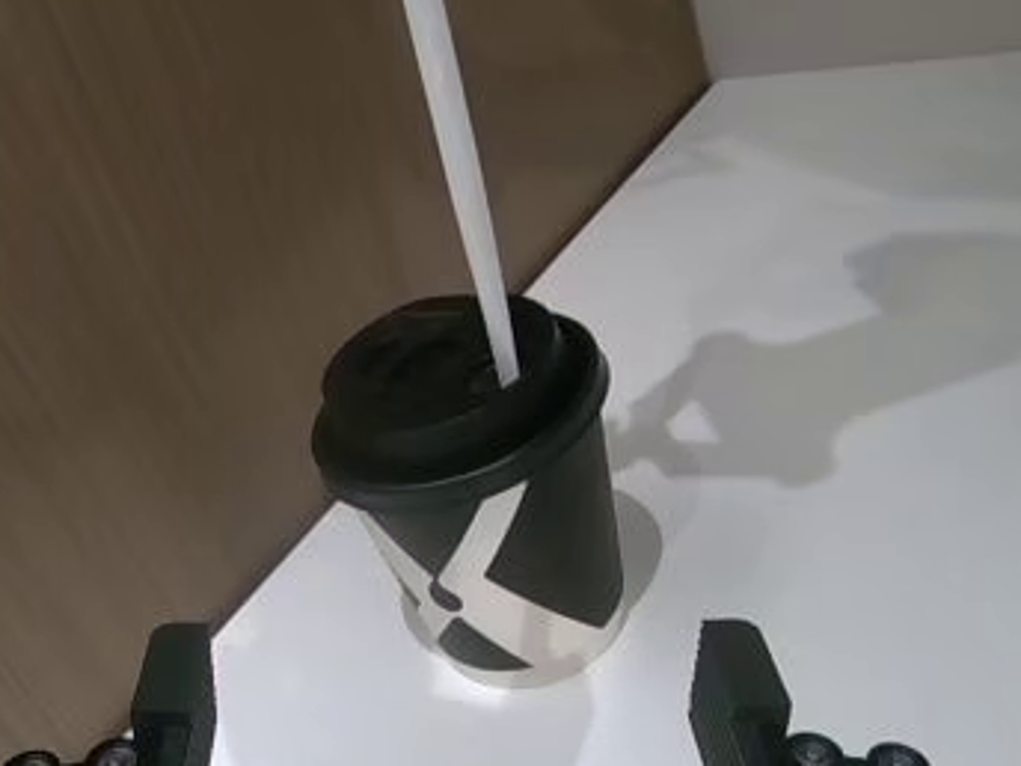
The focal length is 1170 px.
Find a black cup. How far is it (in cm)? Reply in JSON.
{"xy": [479, 488], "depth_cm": 31.6}
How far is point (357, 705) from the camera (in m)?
0.394
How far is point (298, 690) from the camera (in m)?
0.410
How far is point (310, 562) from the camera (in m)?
0.469
